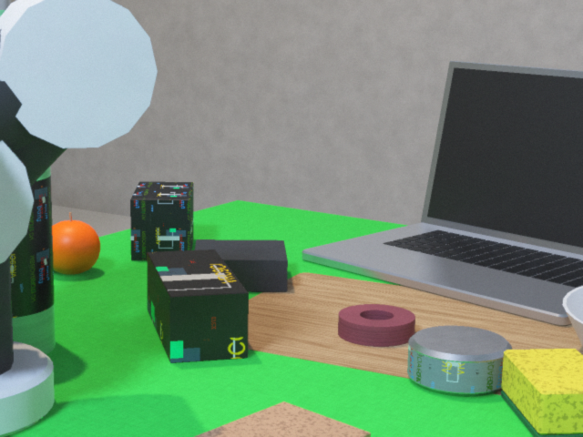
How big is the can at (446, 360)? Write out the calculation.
Actual span ≈ 7.6 cm
Endpoints: (408, 359), (502, 363)
Apparent span = √((502 - 408)² + (363 - 359)²) = 94 px
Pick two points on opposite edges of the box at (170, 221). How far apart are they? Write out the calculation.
Actual span ≈ 7.3 cm
Endpoints: (130, 221), (193, 221)
Apparent span = 193 - 130 = 63 px
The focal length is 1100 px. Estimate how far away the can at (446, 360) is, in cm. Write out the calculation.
Distance = focal length · actual span / apparent span = 1100 · 7.6 / 94 = 88.9 cm
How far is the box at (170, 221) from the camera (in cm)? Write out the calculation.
Distance = focal length · actual span / apparent span = 1100 · 7.3 / 63 = 127.5 cm
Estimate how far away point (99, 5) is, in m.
0.751
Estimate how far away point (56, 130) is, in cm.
75.9
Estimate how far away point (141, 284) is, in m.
1.189
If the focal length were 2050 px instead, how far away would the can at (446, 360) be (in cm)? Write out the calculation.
Distance = focal length · actual span / apparent span = 2050 · 7.6 / 94 = 165.7 cm
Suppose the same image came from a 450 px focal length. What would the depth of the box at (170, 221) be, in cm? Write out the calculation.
Distance = focal length · actual span / apparent span = 450 · 7.3 / 63 = 52.1 cm
